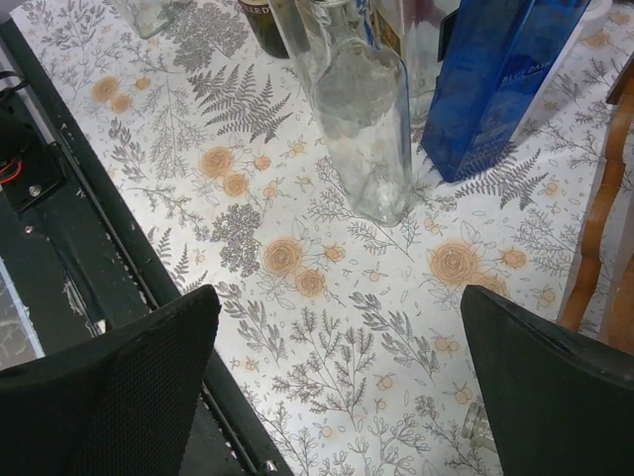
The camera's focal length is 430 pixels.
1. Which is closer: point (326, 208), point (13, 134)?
Point (326, 208)
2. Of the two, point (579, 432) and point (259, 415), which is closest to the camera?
Point (579, 432)
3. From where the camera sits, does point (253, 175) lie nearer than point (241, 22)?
Yes
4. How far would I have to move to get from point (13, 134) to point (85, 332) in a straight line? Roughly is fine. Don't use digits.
Twenty-seven centimetres
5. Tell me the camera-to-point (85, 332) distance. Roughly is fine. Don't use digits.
Forty-seven centimetres
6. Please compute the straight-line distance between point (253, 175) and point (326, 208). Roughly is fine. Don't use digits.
Ten centimetres
